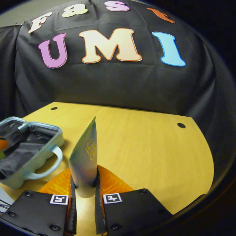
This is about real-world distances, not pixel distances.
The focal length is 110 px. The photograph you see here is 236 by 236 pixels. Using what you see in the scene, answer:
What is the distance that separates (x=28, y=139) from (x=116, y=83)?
622 millimetres

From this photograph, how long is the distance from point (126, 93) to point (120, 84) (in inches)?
3.11

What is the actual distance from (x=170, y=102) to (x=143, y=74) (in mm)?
277

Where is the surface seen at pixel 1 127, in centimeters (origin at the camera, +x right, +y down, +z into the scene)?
(-64.4, 6.1, 31.0)

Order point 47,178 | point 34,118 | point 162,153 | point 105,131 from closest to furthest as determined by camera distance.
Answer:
point 47,178, point 162,153, point 105,131, point 34,118

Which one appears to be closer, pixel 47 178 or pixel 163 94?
pixel 47 178

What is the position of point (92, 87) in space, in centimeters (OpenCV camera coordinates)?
(-16.1, -24.0, 66.7)

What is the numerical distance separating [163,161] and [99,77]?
0.623 meters

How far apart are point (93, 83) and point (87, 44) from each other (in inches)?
12.80

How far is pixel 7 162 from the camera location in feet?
0.647

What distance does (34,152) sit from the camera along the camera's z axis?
290 millimetres

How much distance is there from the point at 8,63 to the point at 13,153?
971 millimetres

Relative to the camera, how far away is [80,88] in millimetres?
674

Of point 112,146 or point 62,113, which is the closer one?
point 112,146

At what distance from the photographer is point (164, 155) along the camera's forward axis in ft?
1.178

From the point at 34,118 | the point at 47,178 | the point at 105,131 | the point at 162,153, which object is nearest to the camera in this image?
the point at 47,178

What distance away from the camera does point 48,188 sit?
6.3 centimetres

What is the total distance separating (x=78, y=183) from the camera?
8.4cm

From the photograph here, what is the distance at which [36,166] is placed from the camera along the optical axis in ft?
0.715

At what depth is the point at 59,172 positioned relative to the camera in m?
0.250

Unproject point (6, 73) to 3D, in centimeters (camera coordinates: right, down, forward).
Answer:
(-94.1, -50.9, 44.5)

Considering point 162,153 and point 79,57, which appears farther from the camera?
point 79,57

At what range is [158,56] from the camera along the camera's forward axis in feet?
1.721
